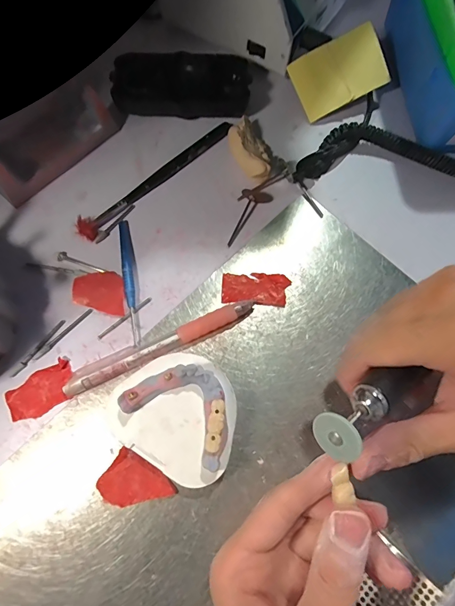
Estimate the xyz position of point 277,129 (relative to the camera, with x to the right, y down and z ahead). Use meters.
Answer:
(0.043, -0.150, 0.314)

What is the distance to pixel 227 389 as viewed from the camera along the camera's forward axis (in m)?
0.229

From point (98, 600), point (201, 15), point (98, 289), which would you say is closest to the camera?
point (98, 600)

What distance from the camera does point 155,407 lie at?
8.80 inches

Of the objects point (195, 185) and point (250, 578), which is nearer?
point (250, 578)

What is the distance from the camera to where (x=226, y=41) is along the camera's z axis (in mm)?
323

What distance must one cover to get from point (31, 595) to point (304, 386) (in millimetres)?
198

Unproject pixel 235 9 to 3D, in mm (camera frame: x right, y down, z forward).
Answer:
(6, -239, 296)

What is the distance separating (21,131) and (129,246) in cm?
13.3

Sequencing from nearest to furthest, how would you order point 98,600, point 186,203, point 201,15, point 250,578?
point 250,578 < point 98,600 < point 186,203 < point 201,15

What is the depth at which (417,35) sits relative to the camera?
0.935ft

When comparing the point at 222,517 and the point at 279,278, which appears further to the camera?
the point at 279,278

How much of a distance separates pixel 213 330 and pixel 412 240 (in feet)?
0.569

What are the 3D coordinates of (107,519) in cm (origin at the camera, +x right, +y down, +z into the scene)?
(-7.1, 12.8, 21.6)

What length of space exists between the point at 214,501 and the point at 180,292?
0.452 feet

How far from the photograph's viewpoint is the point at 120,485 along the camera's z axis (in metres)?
0.221

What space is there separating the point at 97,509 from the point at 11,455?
6.4cm

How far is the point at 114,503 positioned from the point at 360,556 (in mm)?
141

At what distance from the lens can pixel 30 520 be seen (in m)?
0.216

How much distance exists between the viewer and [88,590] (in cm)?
20.5

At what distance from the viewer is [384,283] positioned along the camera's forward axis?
0.888 ft

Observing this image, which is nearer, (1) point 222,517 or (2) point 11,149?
(1) point 222,517

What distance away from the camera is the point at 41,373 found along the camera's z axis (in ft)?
0.796
